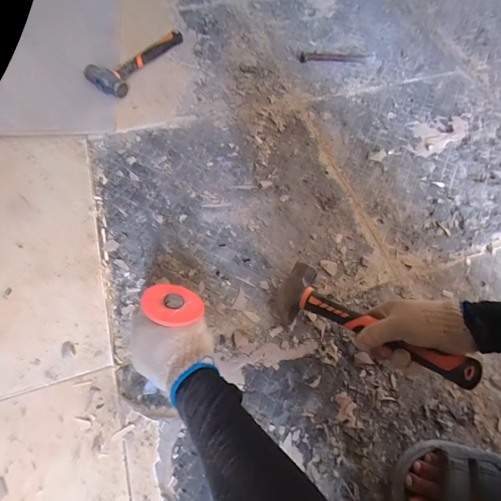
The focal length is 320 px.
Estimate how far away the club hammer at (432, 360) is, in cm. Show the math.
Edges: (283, 281), (472, 389)
Physical size across the line of sight ~ 31.7 cm
Apparent size = sqrt((472 - 283)**2 + (389 - 281)**2) = 218 px
Depth = focal length * physical size / apparent size = 320 * 31.7 / 218 = 46.5 cm
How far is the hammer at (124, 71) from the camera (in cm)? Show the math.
Edges: (84, 77), (183, 37)
Physical size across the line of sight ~ 26.6 cm
Apparent size = sqrt((183 - 84)**2 + (77 - 37)**2) = 107 px
Depth = focal length * physical size / apparent size = 320 * 26.6 / 107 = 79.6 cm
